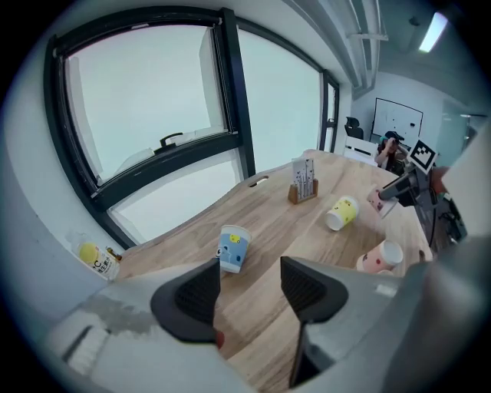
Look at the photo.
Edge to edge, the blue cup at x=232, y=248 spans 5.9 cm.
From where the picture was taken, the blue cup at x=232, y=248 is about 21.0 cm away.
